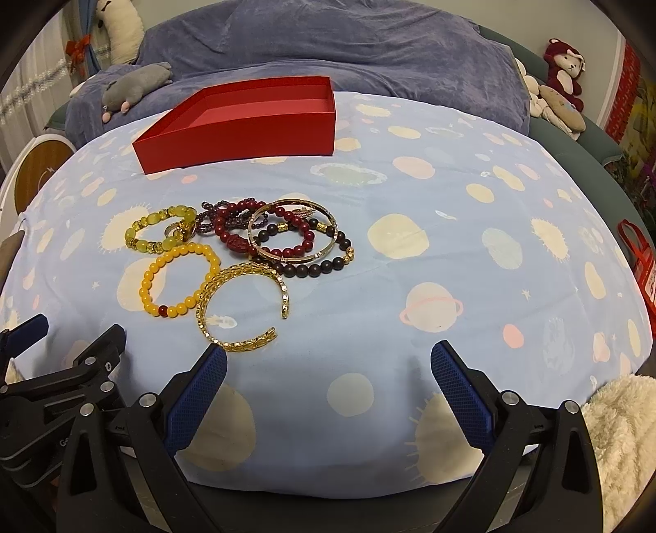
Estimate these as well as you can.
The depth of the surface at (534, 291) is 0.16 meters.
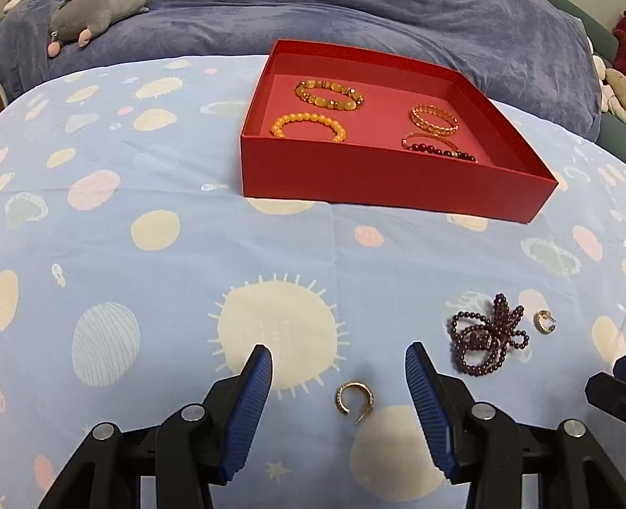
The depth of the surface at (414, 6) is 0.90 meters.
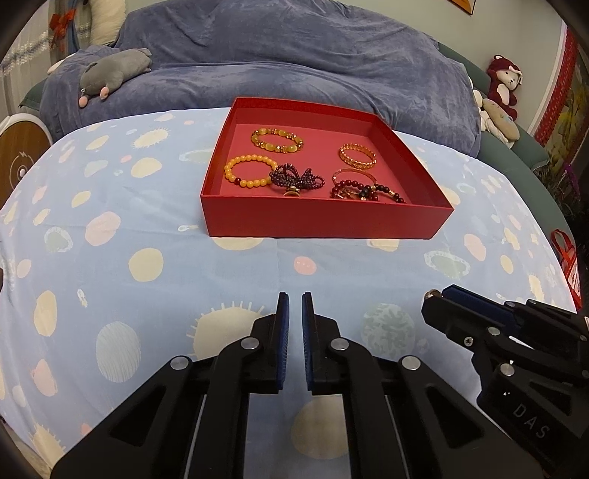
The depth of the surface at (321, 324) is 0.09 meters.
